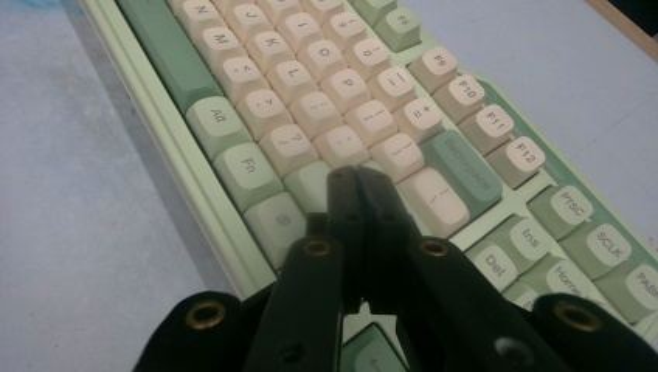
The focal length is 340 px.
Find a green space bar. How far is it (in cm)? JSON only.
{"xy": [182, 68], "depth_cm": 13.1}
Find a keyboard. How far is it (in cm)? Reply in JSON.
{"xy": [286, 89], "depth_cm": 13.8}
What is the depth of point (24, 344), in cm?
10.4
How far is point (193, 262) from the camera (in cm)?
12.6
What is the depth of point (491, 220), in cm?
13.5
